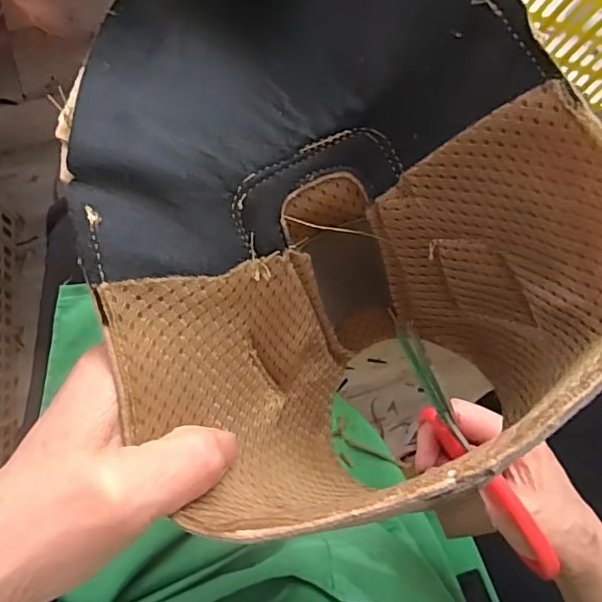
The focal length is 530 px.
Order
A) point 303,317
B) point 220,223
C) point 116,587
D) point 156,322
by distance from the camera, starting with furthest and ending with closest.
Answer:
point 116,587
point 303,317
point 220,223
point 156,322

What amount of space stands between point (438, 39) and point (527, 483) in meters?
0.240

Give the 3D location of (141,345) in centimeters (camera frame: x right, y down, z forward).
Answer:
(-5.3, 1.5, 17.5)

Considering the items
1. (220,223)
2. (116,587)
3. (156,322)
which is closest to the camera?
(156,322)

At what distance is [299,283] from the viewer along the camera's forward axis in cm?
22.4

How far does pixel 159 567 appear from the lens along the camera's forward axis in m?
0.349

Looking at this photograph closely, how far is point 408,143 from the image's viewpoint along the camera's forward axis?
203 millimetres

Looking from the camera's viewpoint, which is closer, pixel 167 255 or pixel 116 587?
pixel 167 255

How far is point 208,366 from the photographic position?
0.196 metres

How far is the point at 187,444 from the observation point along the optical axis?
0.165 m

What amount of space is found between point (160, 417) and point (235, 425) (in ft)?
0.123

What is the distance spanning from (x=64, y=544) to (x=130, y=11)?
0.185 m

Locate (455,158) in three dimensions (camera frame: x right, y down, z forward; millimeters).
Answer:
(56, -52, 195)

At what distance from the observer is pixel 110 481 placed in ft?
0.486

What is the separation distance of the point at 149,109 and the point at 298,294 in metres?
0.093

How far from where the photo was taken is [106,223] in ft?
0.586

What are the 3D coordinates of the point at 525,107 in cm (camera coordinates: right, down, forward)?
(7.3, -6.4, 17.6)

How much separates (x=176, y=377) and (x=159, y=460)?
3.3 centimetres

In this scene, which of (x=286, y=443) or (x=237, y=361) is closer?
(x=237, y=361)

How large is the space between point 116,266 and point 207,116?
0.239 ft

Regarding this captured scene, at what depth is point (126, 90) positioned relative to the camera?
0.642 ft

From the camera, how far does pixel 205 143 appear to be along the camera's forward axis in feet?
0.666
